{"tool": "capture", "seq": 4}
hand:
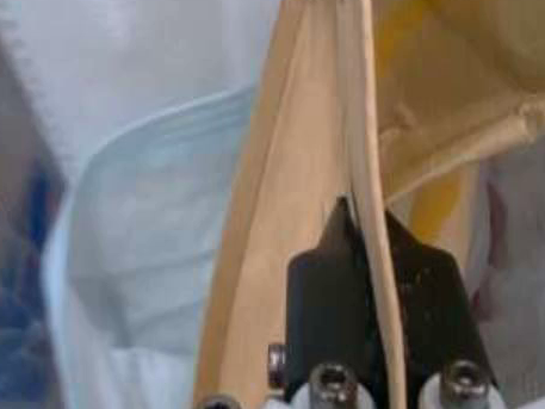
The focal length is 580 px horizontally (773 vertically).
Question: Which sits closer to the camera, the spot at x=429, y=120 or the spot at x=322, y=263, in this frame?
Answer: The spot at x=322, y=263 is closest.

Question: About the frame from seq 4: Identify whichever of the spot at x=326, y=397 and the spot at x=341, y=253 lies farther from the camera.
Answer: It's the spot at x=341, y=253.

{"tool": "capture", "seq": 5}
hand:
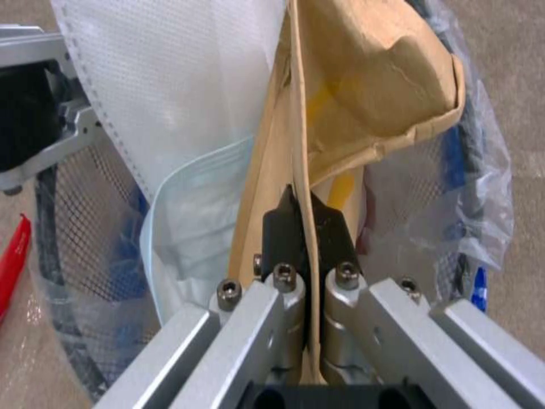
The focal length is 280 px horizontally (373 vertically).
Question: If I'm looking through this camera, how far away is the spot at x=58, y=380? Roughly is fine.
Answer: It's roughly 44 cm from the lens.

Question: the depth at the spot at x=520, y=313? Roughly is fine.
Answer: 44 cm from the camera.

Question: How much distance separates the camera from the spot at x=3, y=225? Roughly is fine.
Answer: The camera is 51 cm from the spot at x=3, y=225.

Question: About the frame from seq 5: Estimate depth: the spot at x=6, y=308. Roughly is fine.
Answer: Around 46 cm.

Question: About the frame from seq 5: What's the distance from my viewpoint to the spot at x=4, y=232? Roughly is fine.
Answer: Maybe 51 cm.

